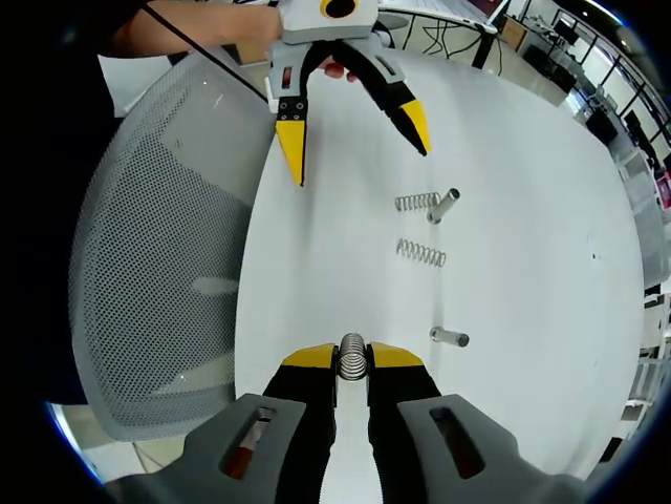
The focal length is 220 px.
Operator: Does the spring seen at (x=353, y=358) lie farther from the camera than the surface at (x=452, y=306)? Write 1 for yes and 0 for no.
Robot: 0
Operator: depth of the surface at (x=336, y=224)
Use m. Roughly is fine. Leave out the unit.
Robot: 0.24
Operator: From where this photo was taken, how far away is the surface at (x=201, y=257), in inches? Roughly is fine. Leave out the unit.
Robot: 8
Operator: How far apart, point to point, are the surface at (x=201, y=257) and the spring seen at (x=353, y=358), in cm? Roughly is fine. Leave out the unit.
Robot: 20
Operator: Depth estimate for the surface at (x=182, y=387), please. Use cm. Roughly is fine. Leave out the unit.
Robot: 15
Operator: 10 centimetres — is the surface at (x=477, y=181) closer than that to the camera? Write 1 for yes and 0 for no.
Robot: 0
